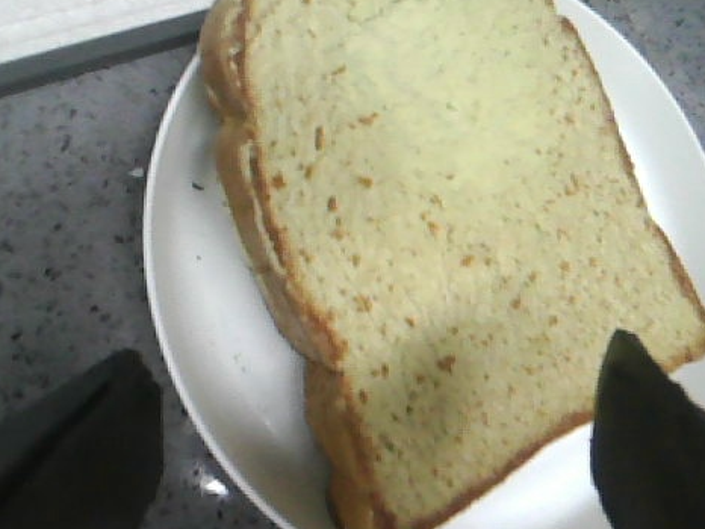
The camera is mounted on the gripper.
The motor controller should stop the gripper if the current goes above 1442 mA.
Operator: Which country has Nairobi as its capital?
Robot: Kenya
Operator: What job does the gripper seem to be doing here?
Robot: It seems to be picking up or placing food on a plate.
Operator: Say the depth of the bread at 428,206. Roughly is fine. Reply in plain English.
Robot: The depth of the bread at 428,206 is 18 cm.
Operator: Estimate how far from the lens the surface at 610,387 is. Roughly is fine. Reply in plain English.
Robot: The surface at 610,387 appears at a camera distance of 11 cm.
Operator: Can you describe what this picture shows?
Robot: Sliced bread with a pale, brown-speckled face sits on a white plate on a dark speckled surface, with two dark, blurry gripper fingers at the lower edges.
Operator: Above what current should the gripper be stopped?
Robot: 1442 mA
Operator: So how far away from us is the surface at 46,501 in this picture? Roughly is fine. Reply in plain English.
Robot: The scene depth at the surface at 46,501 is 8 cm.
